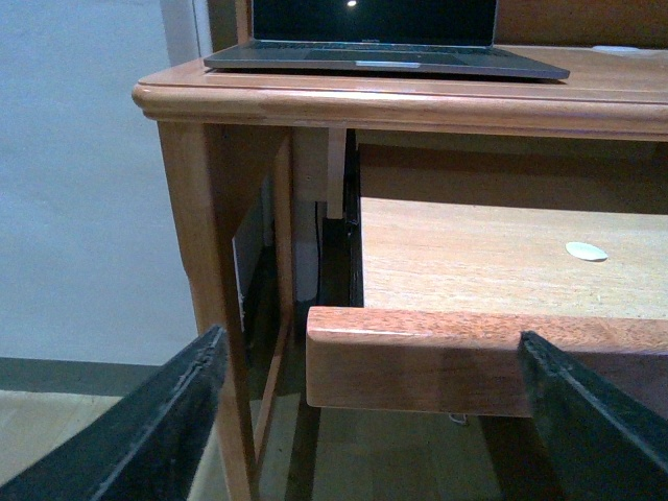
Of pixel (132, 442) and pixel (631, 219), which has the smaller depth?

pixel (132, 442)

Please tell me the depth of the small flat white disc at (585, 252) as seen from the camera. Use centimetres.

27.2 centimeters

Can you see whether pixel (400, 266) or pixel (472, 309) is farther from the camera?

pixel (400, 266)

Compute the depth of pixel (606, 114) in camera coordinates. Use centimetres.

28.7 centimeters

